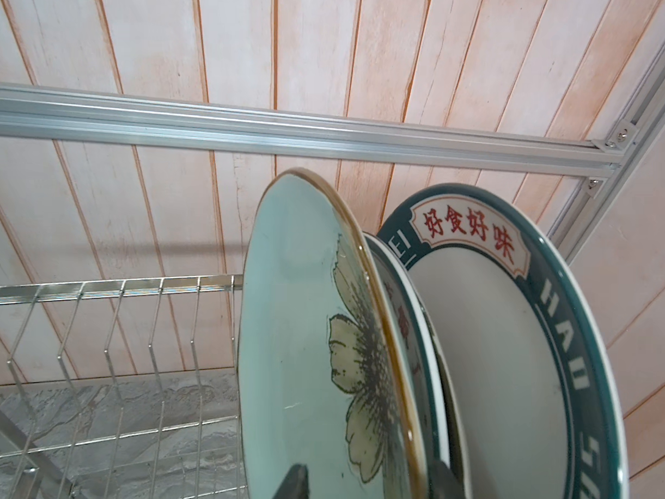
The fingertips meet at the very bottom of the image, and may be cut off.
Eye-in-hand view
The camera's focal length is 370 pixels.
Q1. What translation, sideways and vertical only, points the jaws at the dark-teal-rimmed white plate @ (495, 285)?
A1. Right: 5.6 cm and up: 1.5 cm.

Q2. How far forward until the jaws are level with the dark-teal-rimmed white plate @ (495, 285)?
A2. 7.2 cm.

